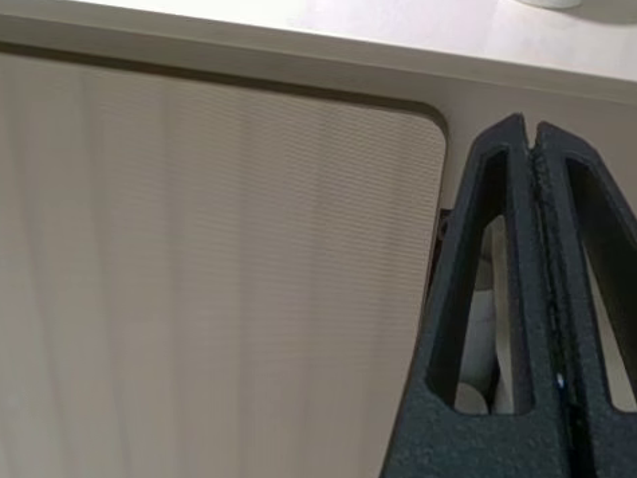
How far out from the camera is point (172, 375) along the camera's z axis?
2.104 ft

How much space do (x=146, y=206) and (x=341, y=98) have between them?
0.141 meters

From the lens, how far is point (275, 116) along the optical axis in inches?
19.70

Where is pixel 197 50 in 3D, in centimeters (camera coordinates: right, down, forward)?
(-6.4, -10.4, 49.5)

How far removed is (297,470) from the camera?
0.685 m

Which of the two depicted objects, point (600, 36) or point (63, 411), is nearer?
point (600, 36)

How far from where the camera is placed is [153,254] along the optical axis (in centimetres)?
57.7

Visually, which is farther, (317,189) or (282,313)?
(282,313)

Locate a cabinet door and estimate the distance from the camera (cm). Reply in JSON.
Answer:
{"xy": [106, 337], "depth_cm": 62.8}

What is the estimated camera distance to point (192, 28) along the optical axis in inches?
18.99

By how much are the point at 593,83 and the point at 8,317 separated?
1.353 ft

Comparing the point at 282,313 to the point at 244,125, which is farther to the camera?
the point at 282,313

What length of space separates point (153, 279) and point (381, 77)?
0.207 m

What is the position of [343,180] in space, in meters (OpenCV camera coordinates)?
(0.016, -0.035, 0.518)

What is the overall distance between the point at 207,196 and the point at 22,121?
0.362 ft

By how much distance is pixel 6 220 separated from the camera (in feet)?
1.900

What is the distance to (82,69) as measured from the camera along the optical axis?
19.80 inches

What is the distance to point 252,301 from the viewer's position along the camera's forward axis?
588 mm

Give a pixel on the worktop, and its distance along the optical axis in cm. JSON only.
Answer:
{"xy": [348, 15], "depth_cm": 49.6}
